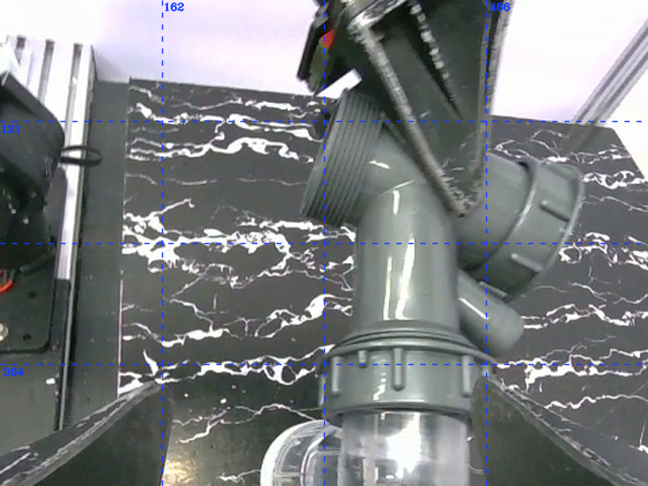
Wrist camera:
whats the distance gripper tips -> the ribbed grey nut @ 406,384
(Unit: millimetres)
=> 42 mm
